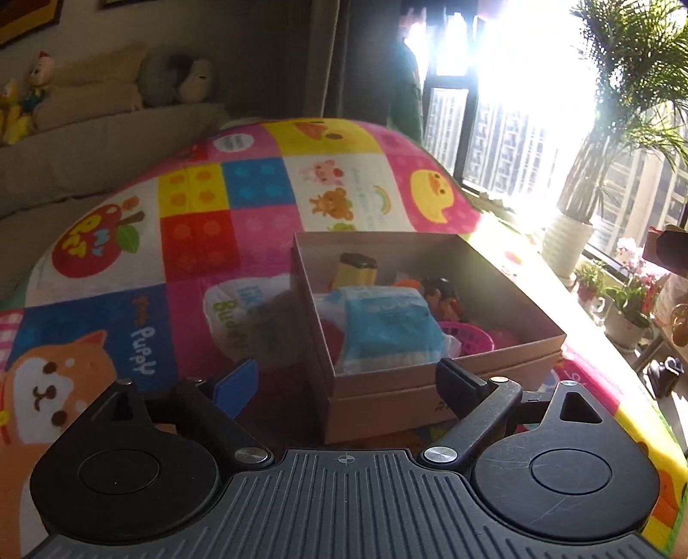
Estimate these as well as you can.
Distance of the point at (500, 235) from the lens? Reply in plain English. 57.9 cm, roughly.
What's the camera's distance to the point at (327, 234)? Reply in plain English. Depth: 33.0 cm.
Looking at this photo, what's the depth of the point at (309, 347)? Reply in plain English. Roughly 22.9 cm.
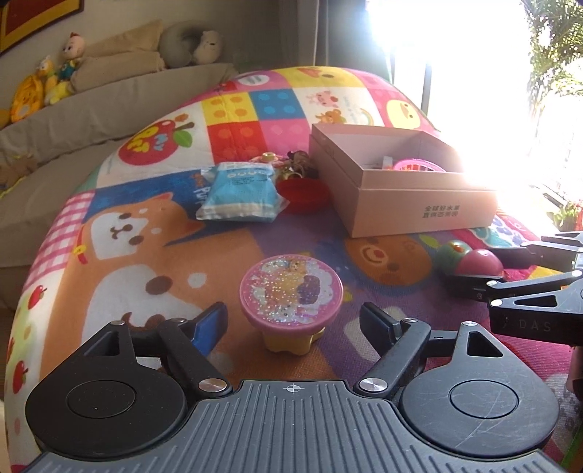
Distance of the point at (396, 191) from the lens? Reply in plain English. 23.1 cm, roughly.
What's the camera's distance to the point at (376, 281)? Reply in plain English. Depth: 20.8 cm.
Looking at this photo, what's the depth of the point at (255, 10)? Reply in plain English. Roughly 100.1 cm.
